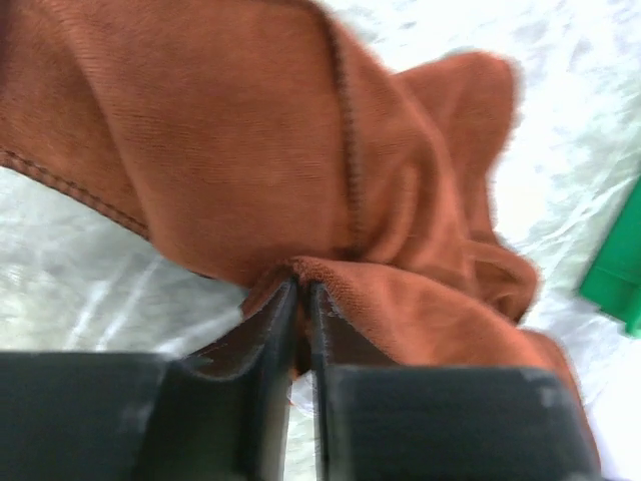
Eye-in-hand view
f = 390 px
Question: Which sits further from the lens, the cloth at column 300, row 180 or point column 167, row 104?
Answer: For point column 167, row 104 versus the cloth at column 300, row 180, the deeper object is the cloth at column 300, row 180.

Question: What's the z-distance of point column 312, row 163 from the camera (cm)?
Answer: The depth of point column 312, row 163 is 16.3 cm.

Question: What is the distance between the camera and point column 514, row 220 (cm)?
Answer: Relative to the camera, point column 514, row 220 sits at a depth of 28.9 cm.

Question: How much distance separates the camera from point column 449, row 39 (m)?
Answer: Measured from the camera, point column 449, row 39 is 0.195 m away.

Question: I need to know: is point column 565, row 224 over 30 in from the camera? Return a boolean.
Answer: false

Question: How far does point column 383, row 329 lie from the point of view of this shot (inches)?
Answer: The z-distance from the camera to point column 383, row 329 is 6.3 in.

